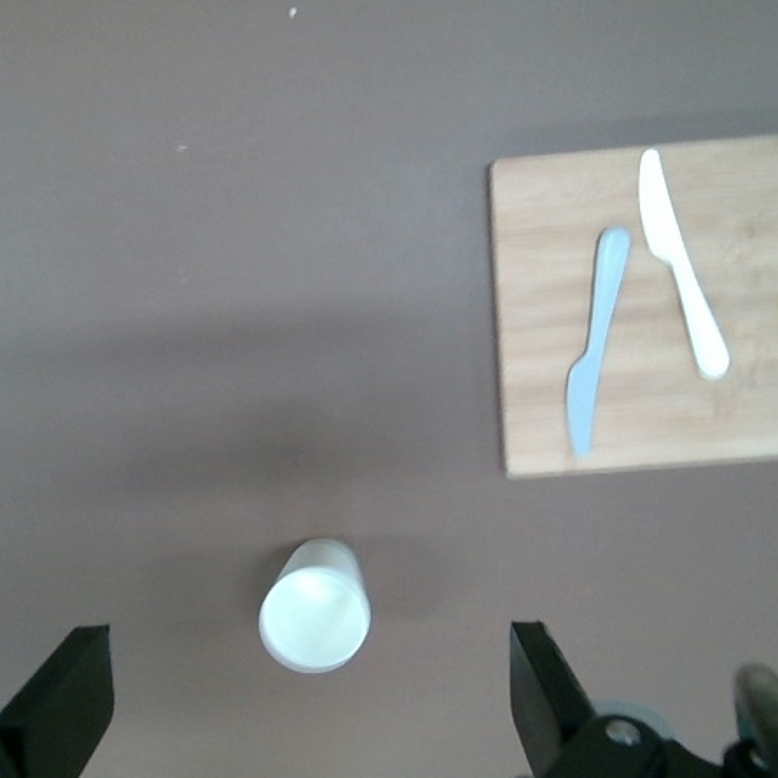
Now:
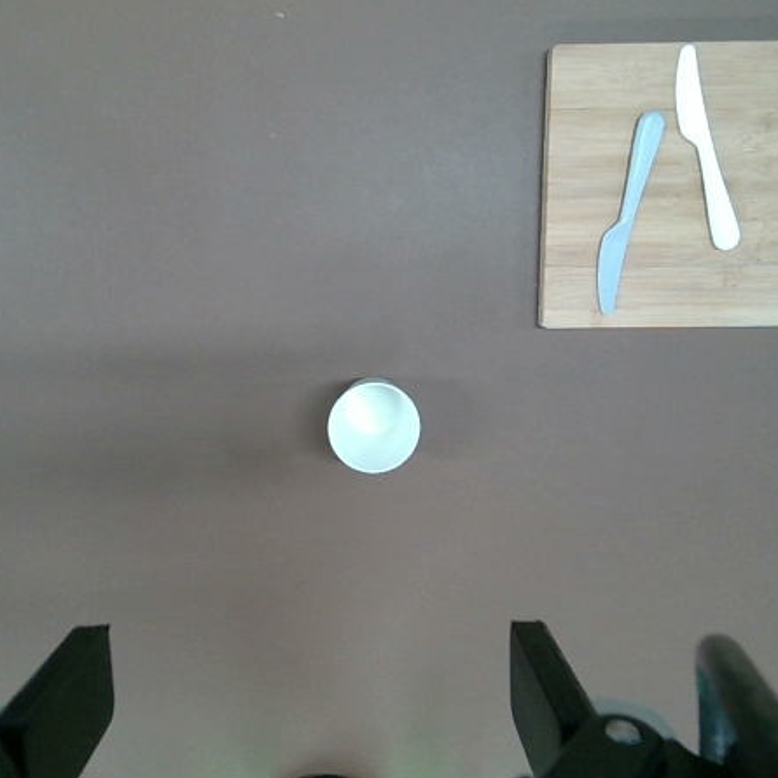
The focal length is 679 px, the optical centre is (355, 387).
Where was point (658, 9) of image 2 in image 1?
[613, 110]
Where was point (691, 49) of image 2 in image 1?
[654, 154]
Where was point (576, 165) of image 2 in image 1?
[532, 291]
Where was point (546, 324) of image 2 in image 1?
[512, 470]
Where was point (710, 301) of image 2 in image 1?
[701, 433]
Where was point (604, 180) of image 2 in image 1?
[566, 307]
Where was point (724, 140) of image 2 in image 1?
[702, 252]
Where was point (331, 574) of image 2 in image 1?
[292, 754]
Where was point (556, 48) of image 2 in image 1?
[498, 163]
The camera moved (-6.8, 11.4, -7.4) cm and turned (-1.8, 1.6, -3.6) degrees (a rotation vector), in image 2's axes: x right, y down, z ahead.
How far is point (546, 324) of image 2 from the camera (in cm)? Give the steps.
Match in image 1: (512, 470)
Lens distortion: small
Without the rotation = (512, 470) rotated by (1.8, -1.6, 3.6) degrees = (487, 457)
Disparity in y = 457 − 324 = 133 px
Pixels from centre = 457 − 387 = 70 px
Depth = (focal length × move down − pixels from centre × move ahead) / disparity = (679 × 11.4 − 70 × (-7.4)) / 133 = (7740.6 − (-518)) / 133 = 8258.6 / 133 = 62.1 cm
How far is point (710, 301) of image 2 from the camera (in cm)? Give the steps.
Match in image 1: (701, 433)
Lens distortion: small
Without the rotation = (701, 433) rotated by (1.8, -1.6, 3.6) degrees = (674, 432)
Disparity in y = 432 − 301 = 131 px
Pixels from centre = 432 − 387 = 45 px
Depth = (focal length × move down − pixels from centre × move ahead) / disparity = (679 × 11.4 − 45 × (-7.4)) / 131 = (7740.6 − (-333)) / 131 = 8073.6 / 131 = 61.6 cm
